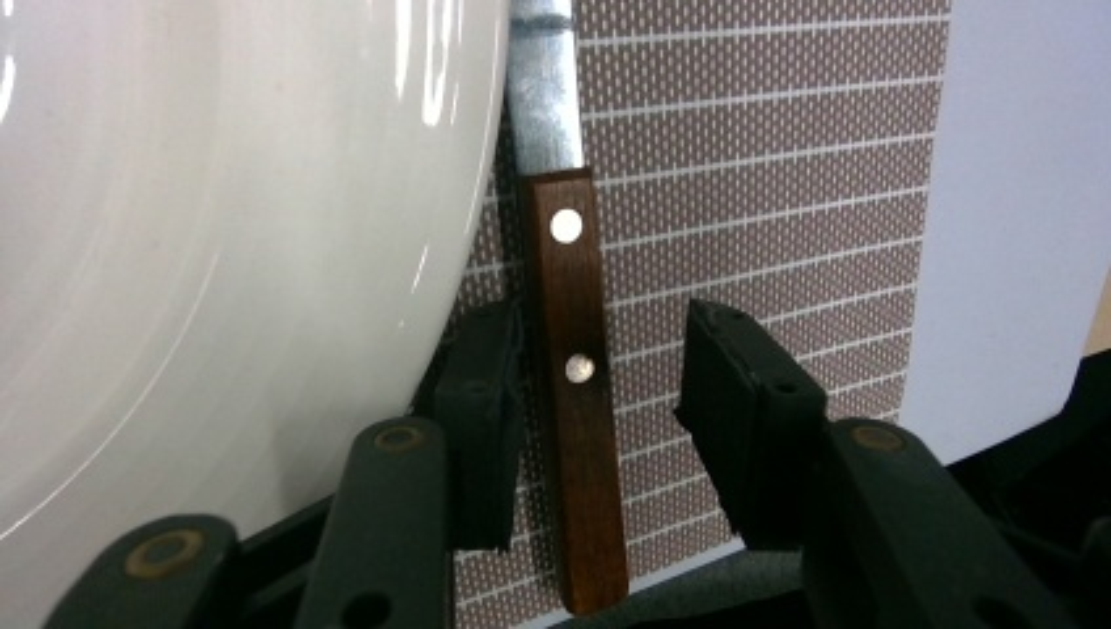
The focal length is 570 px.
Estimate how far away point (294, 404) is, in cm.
7.0
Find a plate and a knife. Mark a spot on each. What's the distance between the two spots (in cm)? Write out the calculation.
Plate: pixel (247, 140), depth: about 6.4 cm
Knife: pixel (541, 87), depth: about 10.0 cm
Offset across the image: about 3.8 cm
Depth offset = 10.0 - 6.4 = 3.6 cm
Straight-line distance = sqrt(offset across the image^2 + depth offset^2) = sqrt(3.8^2 + 3.6^2) = 5.2 cm
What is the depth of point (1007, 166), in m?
0.150
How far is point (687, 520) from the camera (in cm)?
14.8
